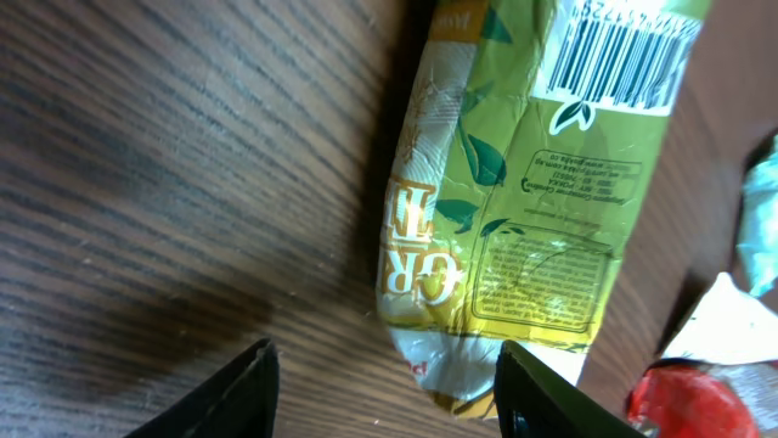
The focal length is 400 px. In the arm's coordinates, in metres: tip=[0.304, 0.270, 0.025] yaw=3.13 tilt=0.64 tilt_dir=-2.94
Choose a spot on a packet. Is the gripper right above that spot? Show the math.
Packet: at (550, 77)
Going straight down, the gripper lands at: (326, 309)
Offset right in the image ≈ 0.040 m
Offset up in the image ≈ 0.065 m
Image right, in the arm's axes = (cos(yaw), sin(yaw)) = (cos(3.13), sin(3.13)) = (-1.000, 0.012)
Image up, in the arm's axes = (-sin(yaw), cos(yaw)) = (-0.012, -1.000)
Move = offset right × image right + offset up × image up = 0.040 × (-1.000, 0.012) + 0.065 × (-0.012, -1.000) = (-0.041, -0.065) m
New position = tip + move = (0.304, 0.270) + (-0.041, -0.065) = (0.263, 0.205) m
Distance to move = √((-0.041)² + (-0.065)²) = 0.077 m
Lined up (within 0.02 m)? 0.077 ≥ 0.02, so no
